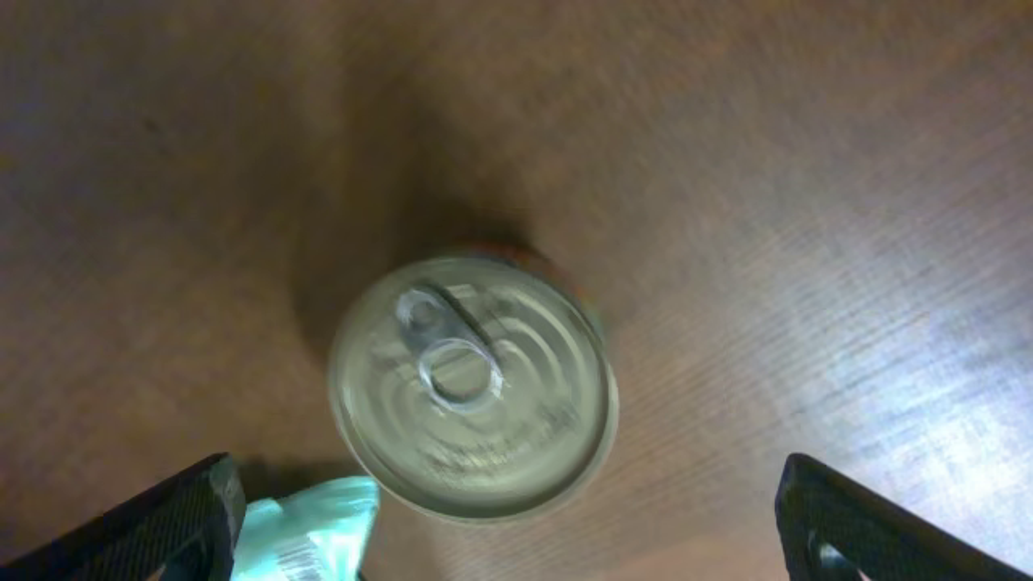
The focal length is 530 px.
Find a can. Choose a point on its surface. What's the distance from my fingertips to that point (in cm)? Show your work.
Where the fingertips would meet: at (510, 481), depth ~ 9.5 cm
Can: at (475, 386), depth ~ 13.7 cm
Forward = object depth - fingertip depth = 13.7 - 9.5 = 4.2 cm
Right of the fingertips ~ -0.9 cm
Down from the fingertips ~ -0.9 cm
Total distance = sqrt(forward**2 + right**2 + down**2) = sqrt(4.2**2 + (-0.9)**2 + (-0.9)**2) = 4.4 cm
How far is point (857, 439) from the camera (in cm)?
16.4
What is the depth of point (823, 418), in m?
0.163
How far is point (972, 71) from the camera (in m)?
0.134
